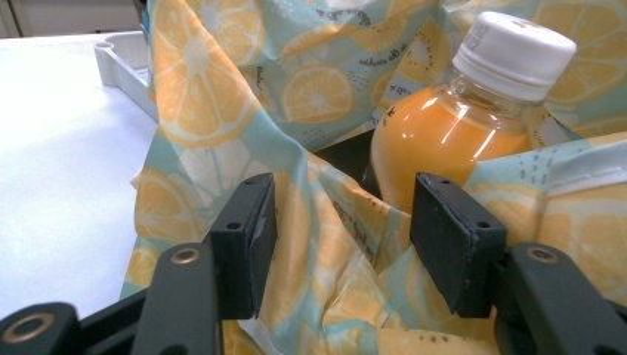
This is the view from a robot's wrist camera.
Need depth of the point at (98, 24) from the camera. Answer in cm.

132.5

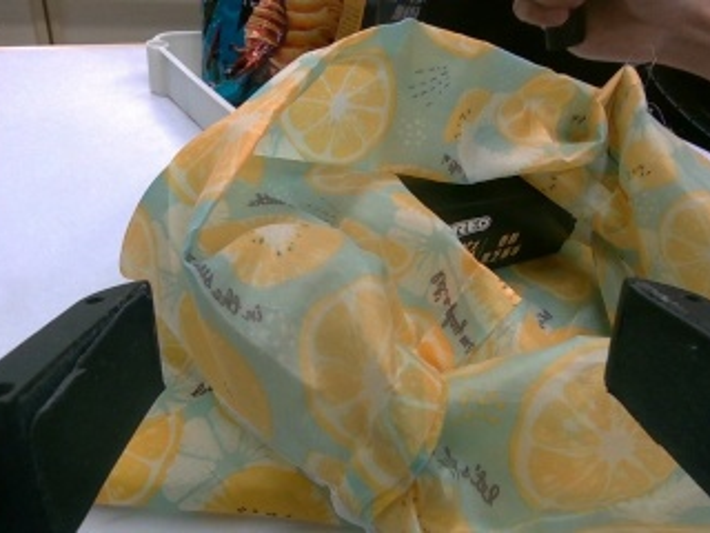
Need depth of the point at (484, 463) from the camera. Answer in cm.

11.5

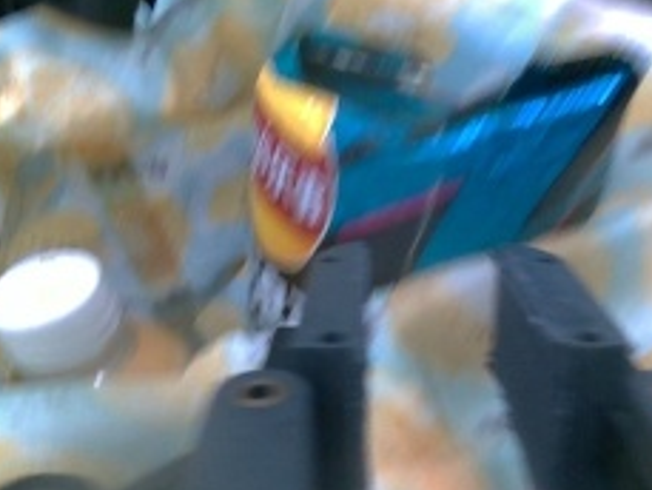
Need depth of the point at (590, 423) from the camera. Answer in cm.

7.2

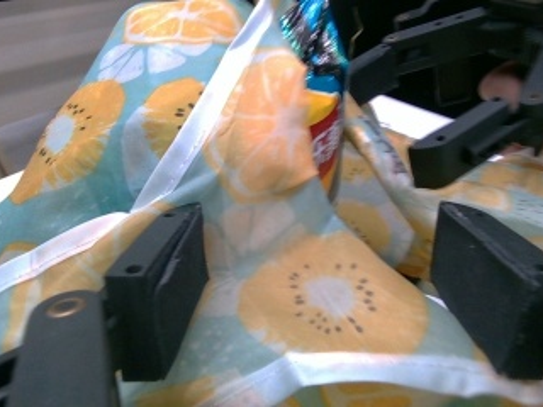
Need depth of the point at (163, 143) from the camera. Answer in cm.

10.8

